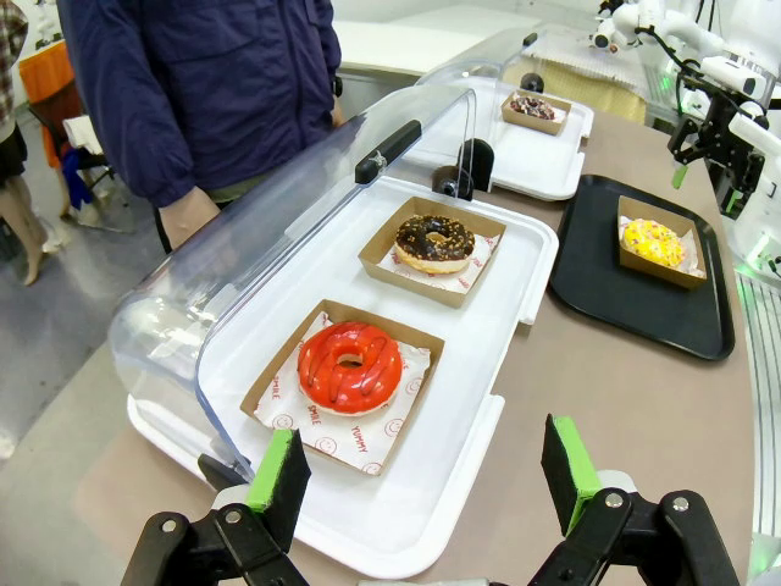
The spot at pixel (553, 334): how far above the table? about 0.00 meters
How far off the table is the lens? about 0.35 meters
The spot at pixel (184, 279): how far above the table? about 0.17 meters
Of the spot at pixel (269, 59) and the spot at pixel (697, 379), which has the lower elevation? the spot at pixel (697, 379)
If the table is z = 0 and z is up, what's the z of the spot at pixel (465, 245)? about 0.03 meters
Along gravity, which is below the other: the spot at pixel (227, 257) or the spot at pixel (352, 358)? the spot at pixel (352, 358)
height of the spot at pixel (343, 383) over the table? about 0.04 meters
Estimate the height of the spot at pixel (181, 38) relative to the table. about 0.25 meters
